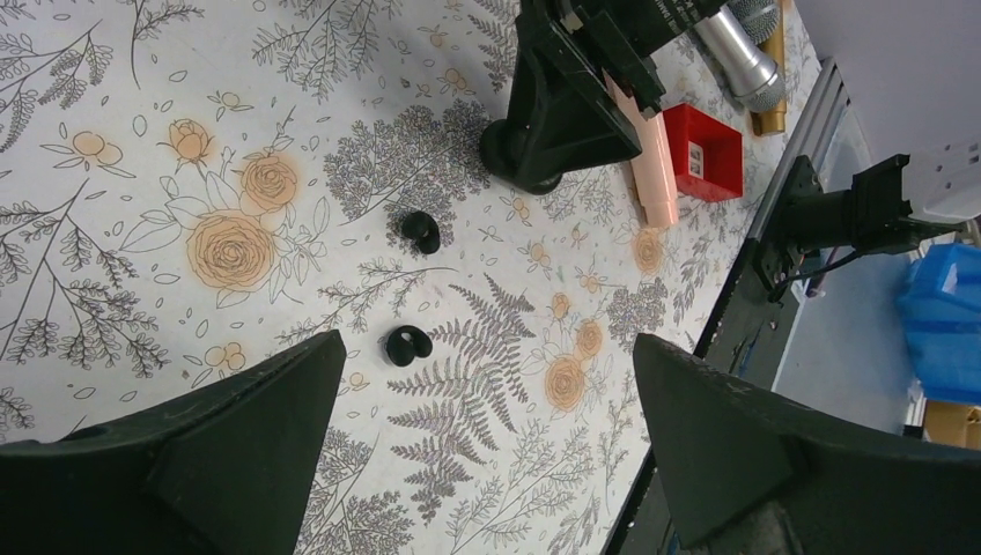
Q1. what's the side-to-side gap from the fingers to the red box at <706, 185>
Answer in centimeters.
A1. right by 19.4 cm

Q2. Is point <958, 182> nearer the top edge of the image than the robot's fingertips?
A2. yes

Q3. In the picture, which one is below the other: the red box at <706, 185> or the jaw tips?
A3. the jaw tips

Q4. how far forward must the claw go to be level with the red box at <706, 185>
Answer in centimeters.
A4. approx. 27.3 cm

